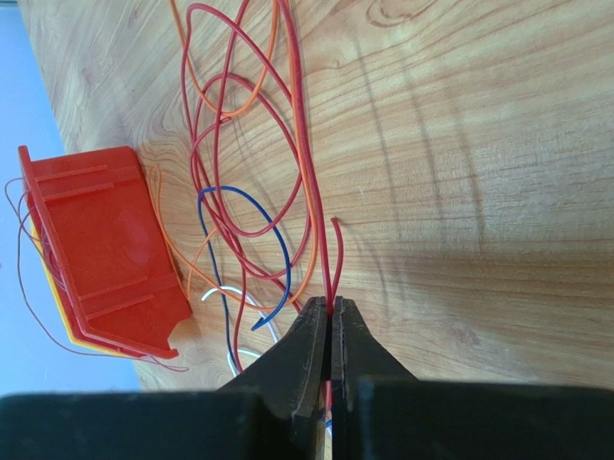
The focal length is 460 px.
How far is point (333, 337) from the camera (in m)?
0.11
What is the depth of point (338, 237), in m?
0.17
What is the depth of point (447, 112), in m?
0.12
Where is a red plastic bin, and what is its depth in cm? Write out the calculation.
Position in the image: (124, 303)
Opposite edges: (72, 154), (142, 354)
Size in the image = √((142 − 72)² + (354 − 154)²) = 212 px
True size ≈ 15.7 cm
Depth = focal length × true size ÷ size in the image = 460 × 15.7 ÷ 212 = 34.1 cm
